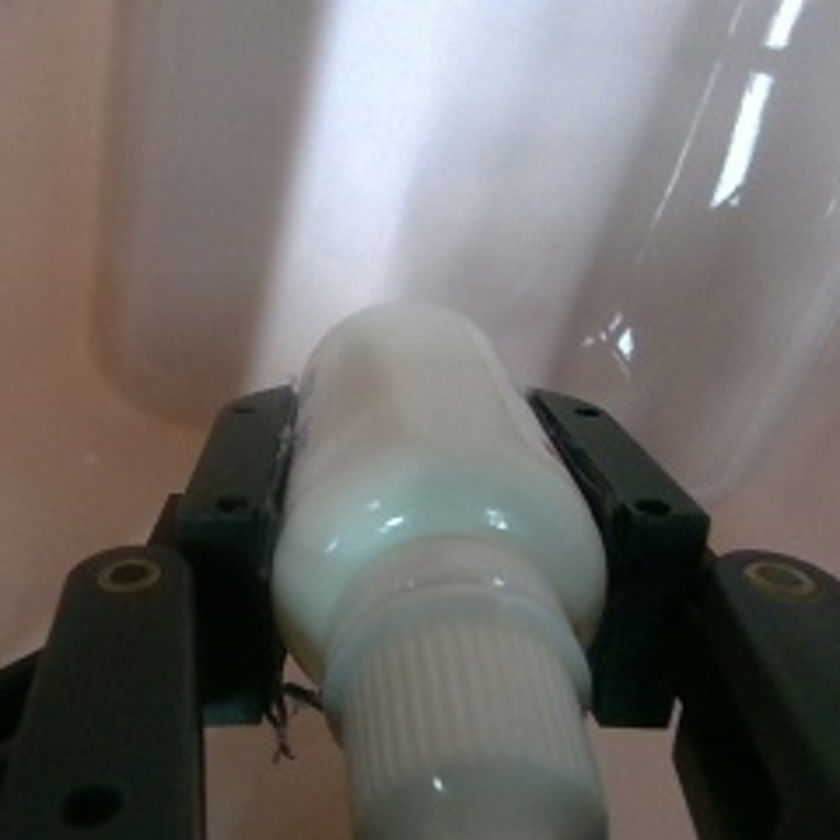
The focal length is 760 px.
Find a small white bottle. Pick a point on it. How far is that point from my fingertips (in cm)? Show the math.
Where the fingertips would meet: pixel (391, 463), depth ≈ 11.2 cm
Small white bottle: pixel (439, 582), depth ≈ 6.5 cm
Forward = object depth − fingertip depth = 6.5 − 11.2 = -4.7 cm
Right of the fingertips ≈ 0.0 cm
Down from the fingertips ≈ 0.7 cm
Distance = √(forward² + right² + down²) = √((-4.7)² + 0.0² + 0.7²) = 4.8 cm
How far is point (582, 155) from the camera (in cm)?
13.7
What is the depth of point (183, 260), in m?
0.150
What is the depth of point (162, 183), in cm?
14.3
